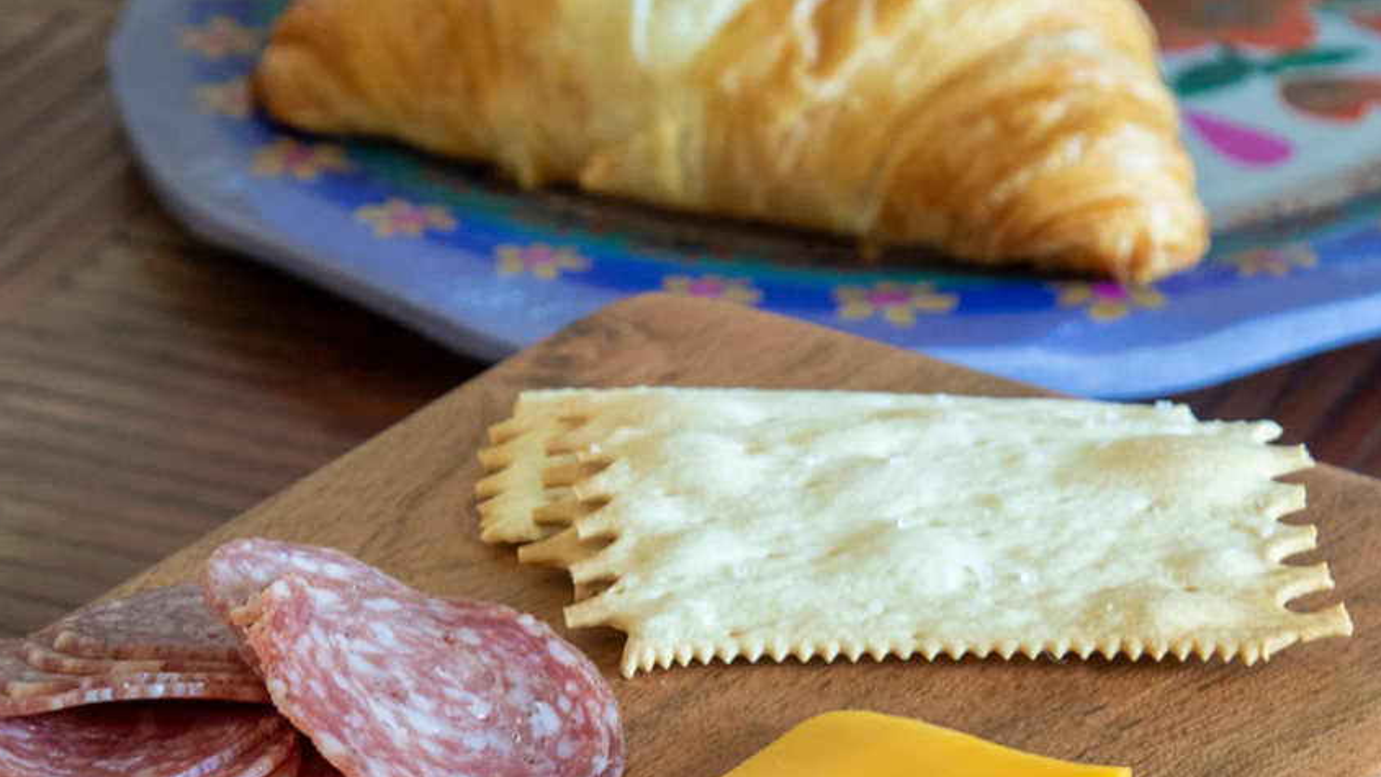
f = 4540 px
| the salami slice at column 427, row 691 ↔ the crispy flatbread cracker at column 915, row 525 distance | 2.8 inches. |
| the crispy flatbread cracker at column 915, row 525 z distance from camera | 20.8 inches. |
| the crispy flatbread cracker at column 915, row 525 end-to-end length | 3.7 inches. |
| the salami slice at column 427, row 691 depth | 19.2 inches. |
